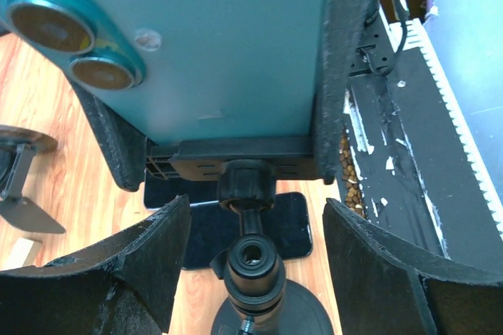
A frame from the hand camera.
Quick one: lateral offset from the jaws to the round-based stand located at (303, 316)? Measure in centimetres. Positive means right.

+4.2

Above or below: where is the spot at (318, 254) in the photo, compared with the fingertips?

below

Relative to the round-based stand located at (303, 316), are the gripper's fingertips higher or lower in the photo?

higher

